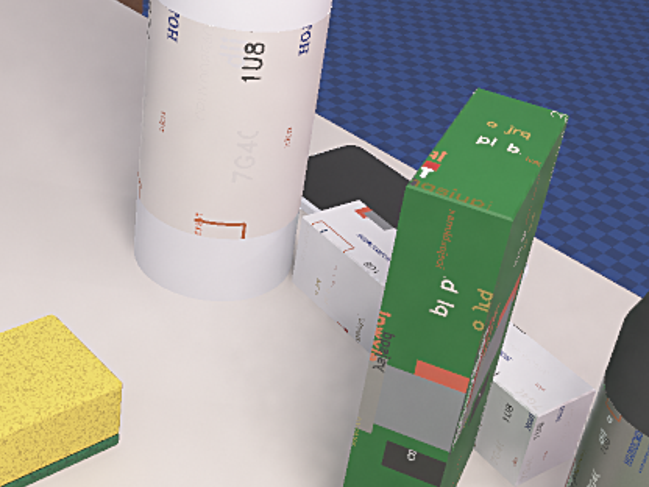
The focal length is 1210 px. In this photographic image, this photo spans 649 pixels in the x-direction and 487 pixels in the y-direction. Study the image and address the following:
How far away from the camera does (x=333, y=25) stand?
106.34 inches

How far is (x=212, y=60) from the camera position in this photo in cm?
56.0

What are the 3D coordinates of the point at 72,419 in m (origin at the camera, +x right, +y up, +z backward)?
(-0.106, -0.074, -0.508)

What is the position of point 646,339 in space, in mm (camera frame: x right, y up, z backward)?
(110, -33, -412)

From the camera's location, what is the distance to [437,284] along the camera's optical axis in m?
0.422

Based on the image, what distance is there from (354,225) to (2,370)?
0.206 meters

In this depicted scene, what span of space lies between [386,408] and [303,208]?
0.907ft

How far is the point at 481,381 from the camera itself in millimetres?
488

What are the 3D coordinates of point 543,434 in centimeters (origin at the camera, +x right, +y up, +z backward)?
(9.8, -8.6, -54.1)

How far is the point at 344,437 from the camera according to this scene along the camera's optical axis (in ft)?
1.850

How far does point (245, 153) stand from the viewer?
1.929 ft

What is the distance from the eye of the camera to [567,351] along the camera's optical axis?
2.112 feet

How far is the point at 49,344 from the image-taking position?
53.2 centimetres

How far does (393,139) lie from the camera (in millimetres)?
2300
